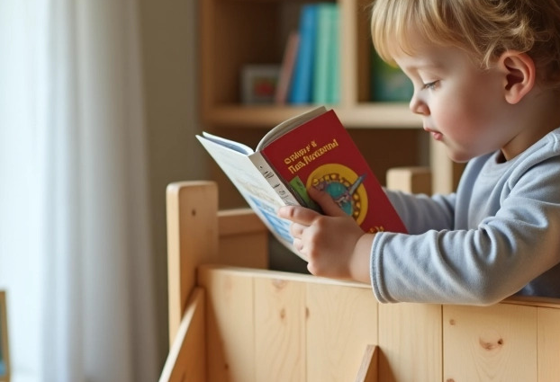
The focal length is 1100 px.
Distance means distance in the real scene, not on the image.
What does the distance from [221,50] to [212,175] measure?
35 cm

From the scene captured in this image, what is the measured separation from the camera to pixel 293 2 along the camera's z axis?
327 centimetres

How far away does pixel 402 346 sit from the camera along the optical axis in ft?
3.87

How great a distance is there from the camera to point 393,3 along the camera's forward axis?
1261mm

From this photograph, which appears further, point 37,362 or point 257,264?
point 37,362

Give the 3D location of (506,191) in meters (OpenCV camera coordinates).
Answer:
(0.26, 0.00, 1.25)

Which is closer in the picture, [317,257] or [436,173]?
[317,257]

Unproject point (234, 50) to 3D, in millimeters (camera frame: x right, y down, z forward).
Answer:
(-130, -401, 3121)

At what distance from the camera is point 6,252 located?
8.84 feet

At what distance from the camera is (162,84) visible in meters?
2.95

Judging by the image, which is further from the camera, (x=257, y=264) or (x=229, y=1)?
(x=229, y=1)

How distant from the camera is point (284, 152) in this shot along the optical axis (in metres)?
1.16

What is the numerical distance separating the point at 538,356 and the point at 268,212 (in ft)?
1.18

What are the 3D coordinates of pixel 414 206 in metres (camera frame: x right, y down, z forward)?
(0.18, 0.02, 1.50)

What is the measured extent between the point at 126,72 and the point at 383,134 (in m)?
0.77

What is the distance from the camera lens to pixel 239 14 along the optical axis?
3.13 meters

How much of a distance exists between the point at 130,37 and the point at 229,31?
537 mm

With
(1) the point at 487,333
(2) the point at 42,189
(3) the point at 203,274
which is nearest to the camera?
(1) the point at 487,333

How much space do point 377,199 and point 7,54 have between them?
1.62 metres

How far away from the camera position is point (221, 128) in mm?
3149

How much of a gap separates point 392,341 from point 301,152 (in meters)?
0.23

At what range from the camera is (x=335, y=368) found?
1243mm

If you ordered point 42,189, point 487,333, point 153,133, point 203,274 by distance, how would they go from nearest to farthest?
1. point 487,333
2. point 203,274
3. point 42,189
4. point 153,133
